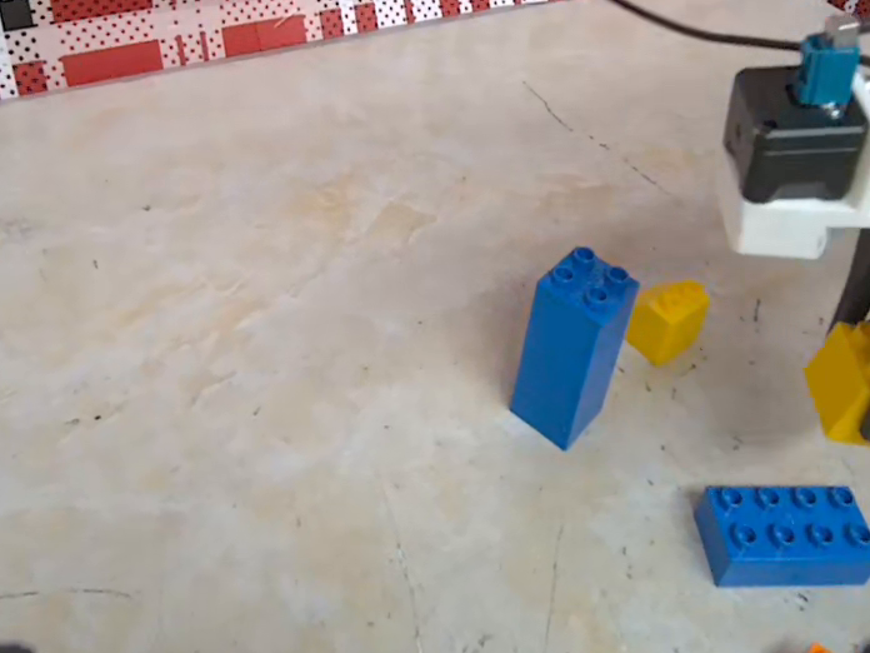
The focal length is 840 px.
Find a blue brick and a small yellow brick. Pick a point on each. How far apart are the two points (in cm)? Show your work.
Blue brick: pixel (788, 538), depth ≈ 33.0 cm
Small yellow brick: pixel (670, 314), depth ≈ 41.1 cm
Difference in the image plane ≈ 7.6 cm
Depth difference = 41.1 - 33.0 = 8.1 cm
Distance = √(difference in the image plane² + depth difference²) = √(7.6² + 8.1²) = 11.1 cm
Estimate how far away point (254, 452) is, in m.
0.359
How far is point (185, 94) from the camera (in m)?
0.563
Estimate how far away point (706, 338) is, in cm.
43.9
